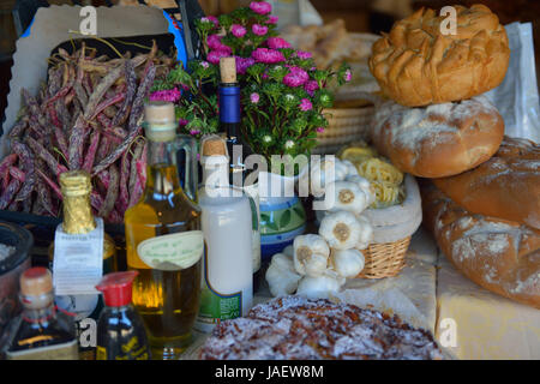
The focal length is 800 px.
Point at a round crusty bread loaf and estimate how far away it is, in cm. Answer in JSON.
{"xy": [441, 57], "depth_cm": 121.5}
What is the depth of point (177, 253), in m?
0.924
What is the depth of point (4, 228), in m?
0.983
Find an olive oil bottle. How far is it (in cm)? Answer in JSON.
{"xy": [166, 239], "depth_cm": 92.0}
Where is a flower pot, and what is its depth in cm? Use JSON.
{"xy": [279, 214], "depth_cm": 116.1}
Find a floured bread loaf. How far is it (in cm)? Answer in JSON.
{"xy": [316, 335], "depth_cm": 91.8}
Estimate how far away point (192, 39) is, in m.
1.177
